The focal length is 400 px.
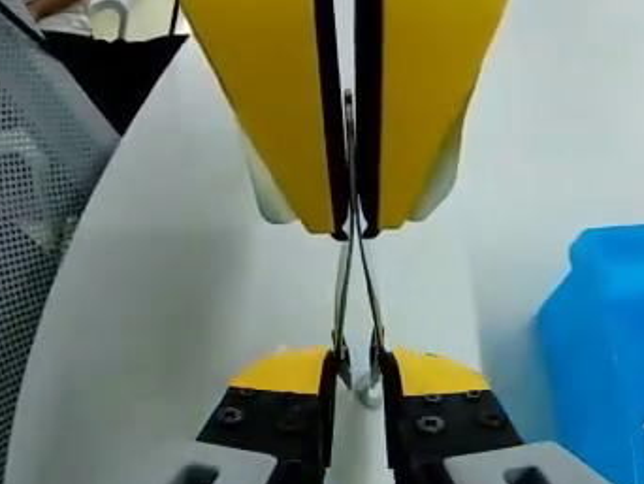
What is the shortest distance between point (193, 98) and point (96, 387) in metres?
0.19

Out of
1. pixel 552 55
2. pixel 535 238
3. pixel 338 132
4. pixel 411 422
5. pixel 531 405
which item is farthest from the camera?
pixel 552 55

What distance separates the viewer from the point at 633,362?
136 mm

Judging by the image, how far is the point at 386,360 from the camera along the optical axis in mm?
103

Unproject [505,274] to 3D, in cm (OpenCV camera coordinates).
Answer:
(8.4, 1.7, 17.1)

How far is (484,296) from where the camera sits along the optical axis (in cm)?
16.5

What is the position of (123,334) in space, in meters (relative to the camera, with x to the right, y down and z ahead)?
(-0.088, 0.044, 0.159)

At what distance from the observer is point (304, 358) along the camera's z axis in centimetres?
10.5

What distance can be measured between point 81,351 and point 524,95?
31.5cm

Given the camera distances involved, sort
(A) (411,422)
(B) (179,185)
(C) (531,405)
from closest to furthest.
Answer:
(A) (411,422)
(C) (531,405)
(B) (179,185)

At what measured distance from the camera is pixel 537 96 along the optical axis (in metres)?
0.25

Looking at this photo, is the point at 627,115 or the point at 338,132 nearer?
the point at 338,132

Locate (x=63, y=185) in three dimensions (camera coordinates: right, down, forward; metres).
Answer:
(-0.156, -0.026, 0.201)

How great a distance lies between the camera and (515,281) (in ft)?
0.55

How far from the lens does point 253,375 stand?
9.5 cm

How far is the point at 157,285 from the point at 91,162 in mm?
106

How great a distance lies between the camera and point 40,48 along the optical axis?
0.17 metres

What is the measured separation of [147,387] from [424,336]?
0.12 m

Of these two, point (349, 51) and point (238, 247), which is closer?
point (238, 247)

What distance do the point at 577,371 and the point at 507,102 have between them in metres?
0.20

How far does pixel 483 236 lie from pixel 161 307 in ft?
0.50

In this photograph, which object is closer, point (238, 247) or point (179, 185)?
point (238, 247)

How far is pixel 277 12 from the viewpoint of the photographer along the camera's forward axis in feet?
0.14
